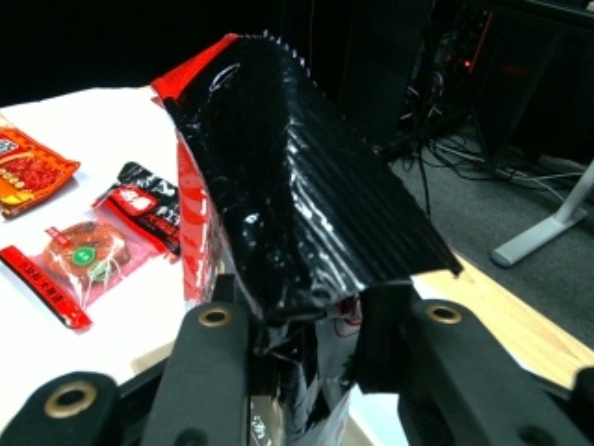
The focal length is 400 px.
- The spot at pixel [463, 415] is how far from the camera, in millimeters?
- 55 millimeters
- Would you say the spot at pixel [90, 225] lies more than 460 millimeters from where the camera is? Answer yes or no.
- No
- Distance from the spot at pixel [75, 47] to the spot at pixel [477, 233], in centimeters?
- 141.4 centimeters
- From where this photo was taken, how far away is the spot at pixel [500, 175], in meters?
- 1.735 meters
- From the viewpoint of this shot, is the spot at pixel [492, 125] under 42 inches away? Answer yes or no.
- No
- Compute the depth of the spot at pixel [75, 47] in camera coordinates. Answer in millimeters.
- 1089 millimeters
